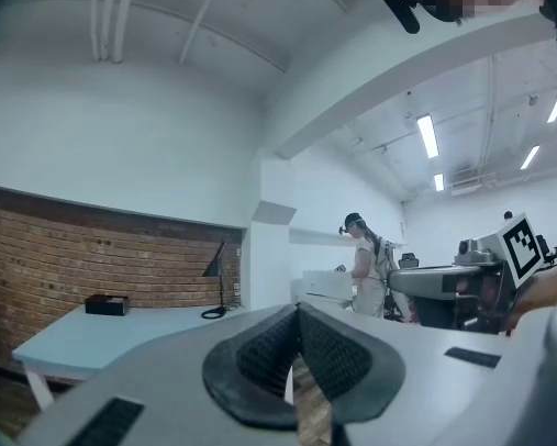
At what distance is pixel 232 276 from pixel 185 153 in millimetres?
1124

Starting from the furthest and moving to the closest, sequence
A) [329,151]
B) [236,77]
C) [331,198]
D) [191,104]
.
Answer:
[329,151]
[331,198]
[236,77]
[191,104]

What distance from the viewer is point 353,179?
9.222ft

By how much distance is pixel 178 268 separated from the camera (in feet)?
3.896

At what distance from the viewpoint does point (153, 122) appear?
3.549ft

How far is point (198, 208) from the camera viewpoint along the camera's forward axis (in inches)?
48.94

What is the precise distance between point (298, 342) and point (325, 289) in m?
1.589

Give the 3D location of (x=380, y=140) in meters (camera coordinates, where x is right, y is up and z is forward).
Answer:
(1.753, 1.458, 2.382)

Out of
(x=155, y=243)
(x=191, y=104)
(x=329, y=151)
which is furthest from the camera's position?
(x=329, y=151)

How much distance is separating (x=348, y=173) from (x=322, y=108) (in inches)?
76.59

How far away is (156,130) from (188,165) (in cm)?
41.7

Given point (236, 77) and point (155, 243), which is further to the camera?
point (236, 77)

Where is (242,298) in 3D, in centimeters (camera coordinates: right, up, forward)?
(-33.0, -66.9, 139.8)

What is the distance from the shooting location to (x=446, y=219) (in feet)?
11.094

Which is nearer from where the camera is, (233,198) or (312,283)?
(233,198)

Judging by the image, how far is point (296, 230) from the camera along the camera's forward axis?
181.4cm

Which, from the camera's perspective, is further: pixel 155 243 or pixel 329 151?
pixel 329 151

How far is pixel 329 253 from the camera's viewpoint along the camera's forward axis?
2.231m

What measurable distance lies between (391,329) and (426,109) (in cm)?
315.6

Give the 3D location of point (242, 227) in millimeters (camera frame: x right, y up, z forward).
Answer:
(-318, -43, 1442)

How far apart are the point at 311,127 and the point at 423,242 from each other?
16.519 feet

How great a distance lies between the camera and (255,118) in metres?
1.733

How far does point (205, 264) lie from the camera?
1321mm
